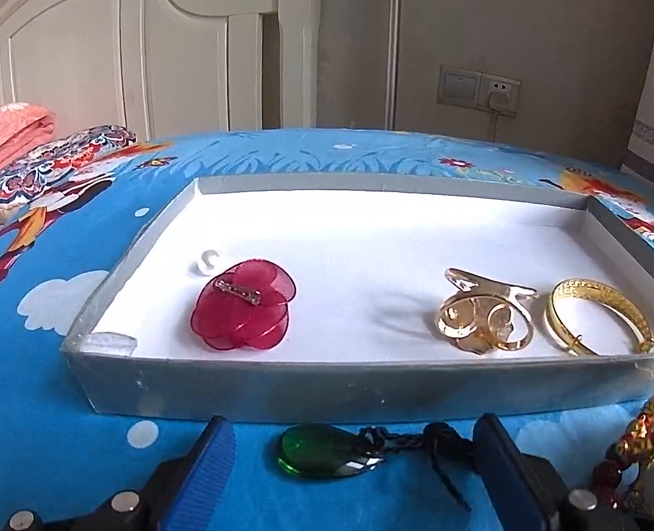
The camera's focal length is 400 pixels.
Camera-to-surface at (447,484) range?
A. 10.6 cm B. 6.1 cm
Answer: A
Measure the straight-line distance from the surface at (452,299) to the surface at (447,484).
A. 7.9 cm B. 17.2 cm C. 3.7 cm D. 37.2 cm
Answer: A
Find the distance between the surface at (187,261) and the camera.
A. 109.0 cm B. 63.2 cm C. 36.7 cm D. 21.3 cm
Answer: D
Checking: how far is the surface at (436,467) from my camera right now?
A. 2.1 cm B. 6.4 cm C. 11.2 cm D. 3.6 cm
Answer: C
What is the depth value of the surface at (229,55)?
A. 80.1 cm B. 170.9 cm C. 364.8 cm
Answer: A
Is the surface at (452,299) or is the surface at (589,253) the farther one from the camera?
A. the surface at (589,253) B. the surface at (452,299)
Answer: A
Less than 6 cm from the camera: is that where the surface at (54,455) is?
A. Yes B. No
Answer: B
